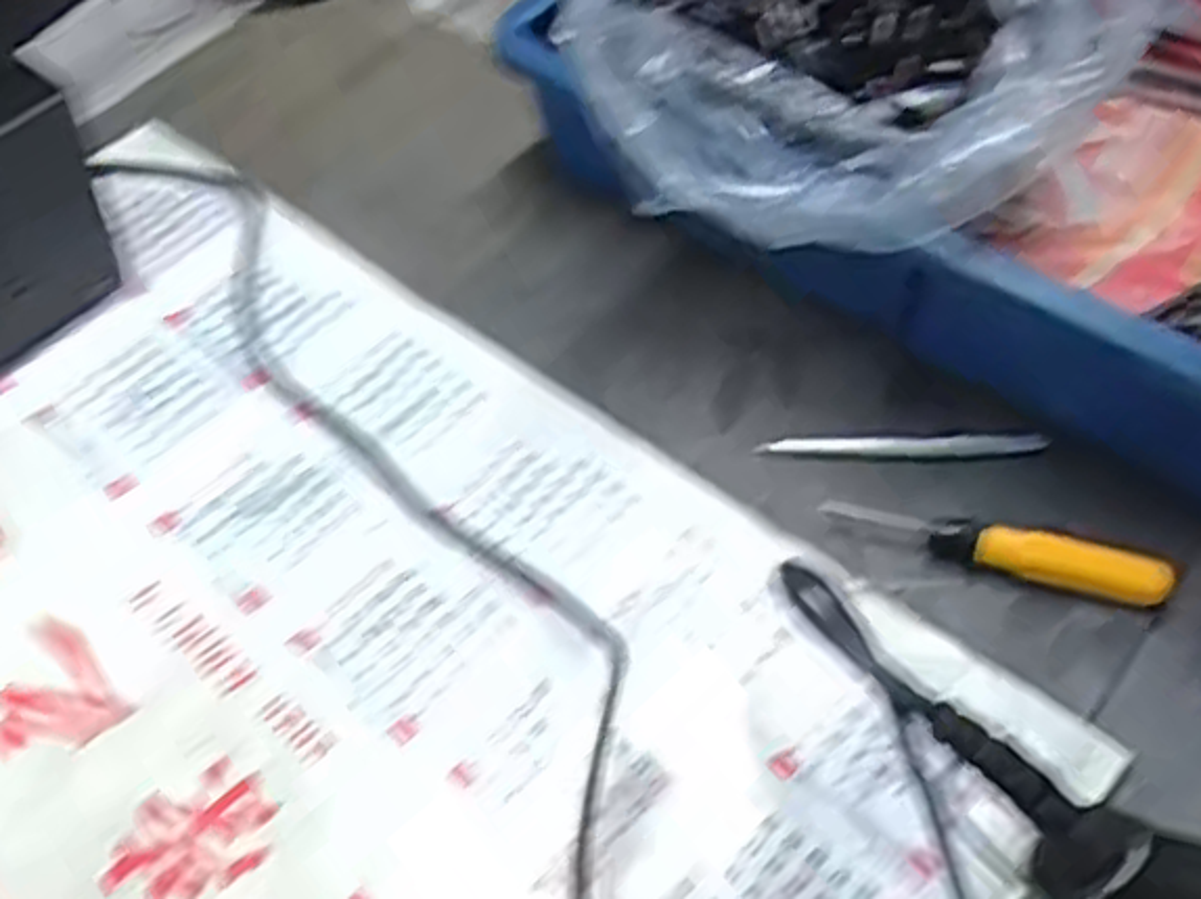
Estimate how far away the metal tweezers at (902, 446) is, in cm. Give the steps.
Edge pixels: (754, 450), (1048, 444)
Real size across the view ≈ 11.5 cm
Apparent size = sqrt((1048 - 754)^2 + (450 - 444)^2) = 294 px
Focal length ≈ 1270 px
Distance = focal length * real size / apparent size = 1270 * 11.5 / 294 = 49.7 cm
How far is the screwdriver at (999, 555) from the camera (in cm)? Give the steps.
Edge pixels: (824, 502), (1173, 591)
Real size across the view ≈ 13.0 cm
Apparent size = sqrt((1173 - 824)^2 + (591 - 502)^2) = 360 px
Distance = focal length * real size / apparent size = 1270 * 13.0 / 360 = 45.9 cm
